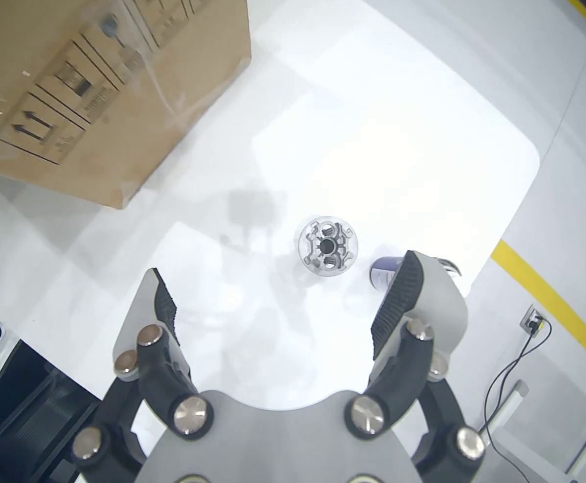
Measured from the camera, the closer of the blue cylinder seen at <383, 273> and the box seen at <107, 78> is the box.
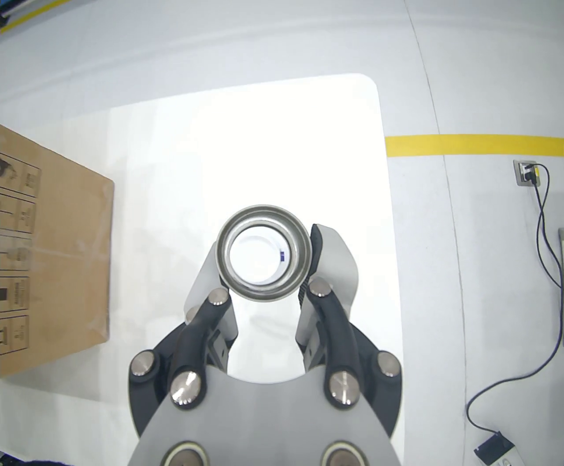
Measured from the camera, the closer of the point at <454, 241> and the point at <345, 179> is the point at <345, 179>.
